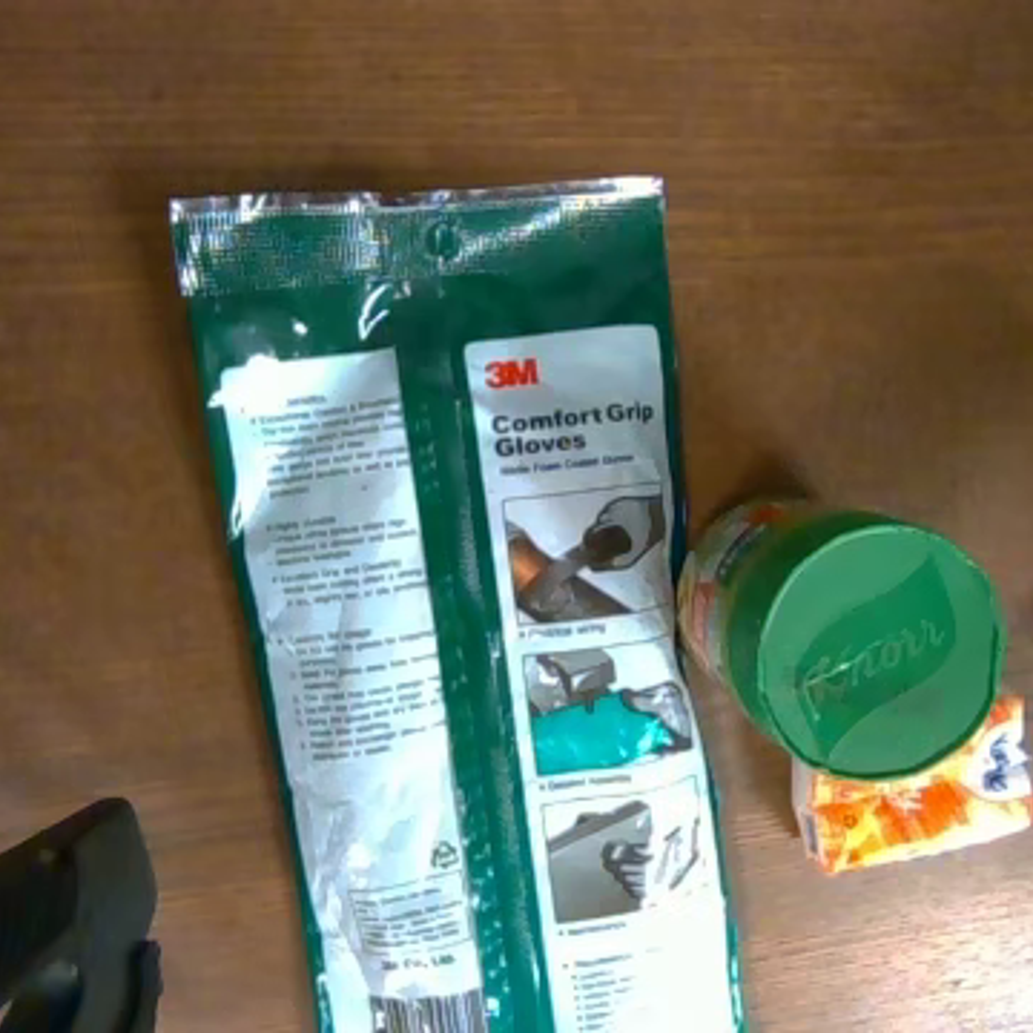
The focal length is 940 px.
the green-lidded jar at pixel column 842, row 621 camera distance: 8.9 inches
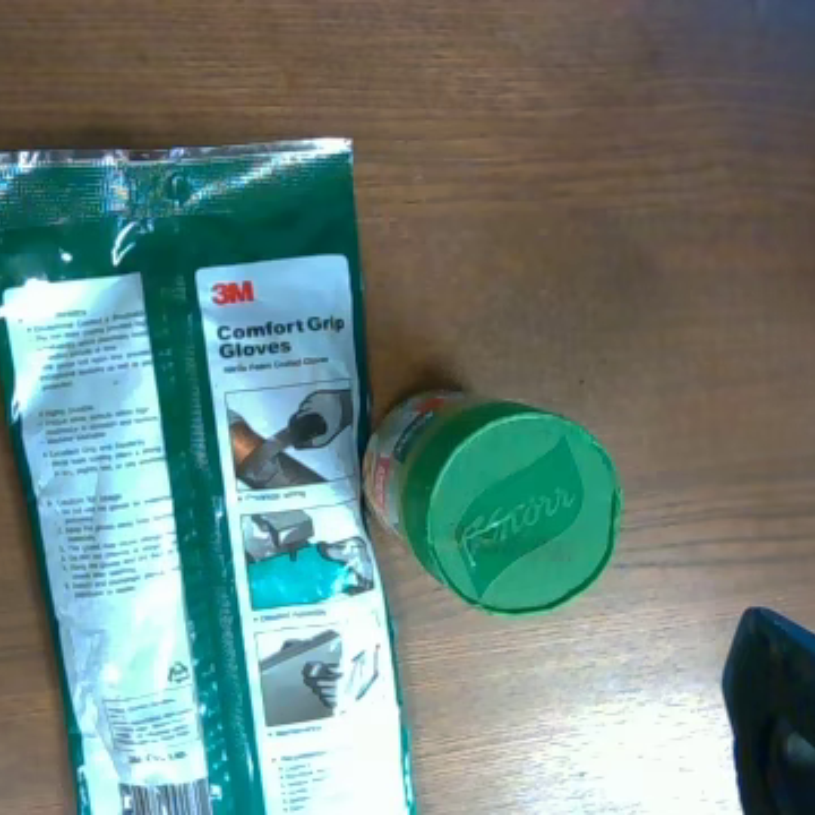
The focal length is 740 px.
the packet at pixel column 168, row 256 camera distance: 10.7 inches
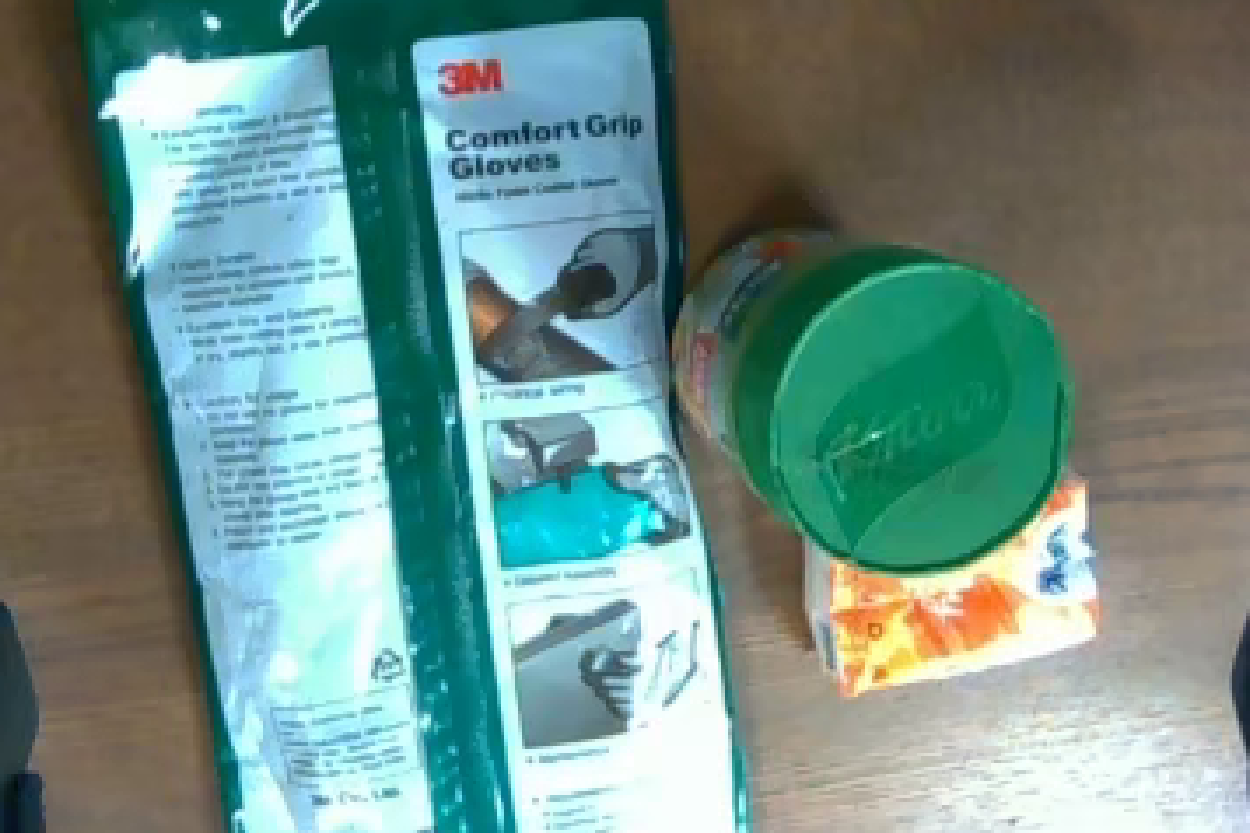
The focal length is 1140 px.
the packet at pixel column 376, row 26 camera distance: 10.7 inches
